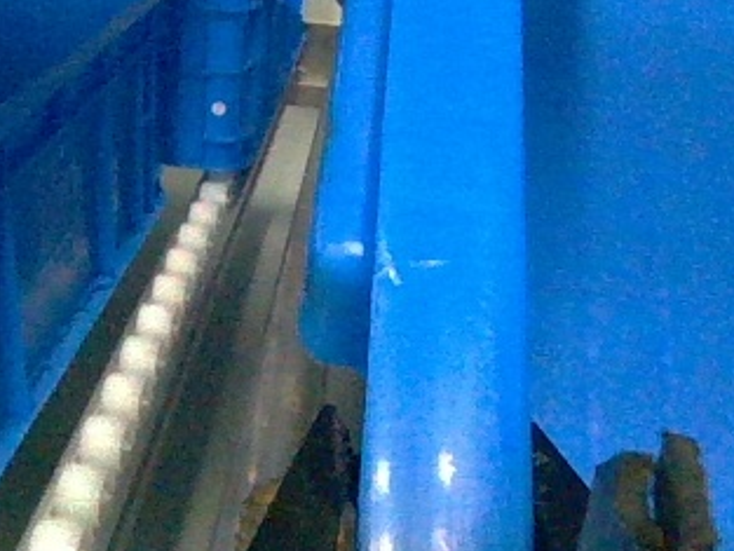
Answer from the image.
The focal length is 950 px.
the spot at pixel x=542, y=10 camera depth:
31 cm
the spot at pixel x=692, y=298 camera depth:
27 cm
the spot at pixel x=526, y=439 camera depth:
8 cm
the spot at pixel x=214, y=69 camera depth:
70 cm
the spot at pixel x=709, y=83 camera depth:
31 cm
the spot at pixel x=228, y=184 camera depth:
75 cm
